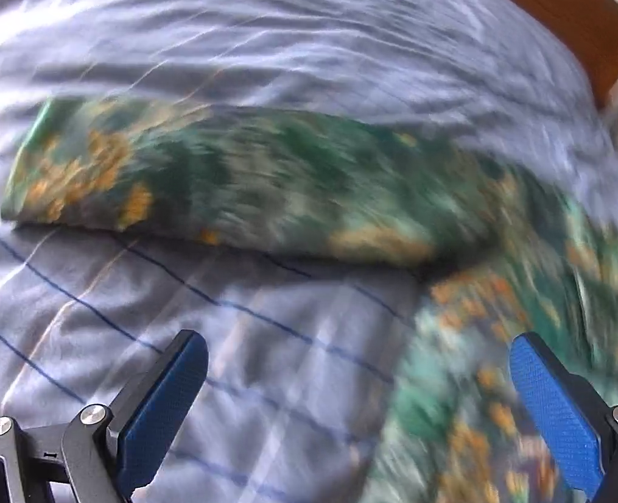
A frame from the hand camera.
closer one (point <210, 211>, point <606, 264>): Point <210, 211>.
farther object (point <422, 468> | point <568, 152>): Point <568, 152>.
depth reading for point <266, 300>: 23.7 centimetres.
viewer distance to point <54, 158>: 21.7 centimetres.
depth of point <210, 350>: 20.4 centimetres.
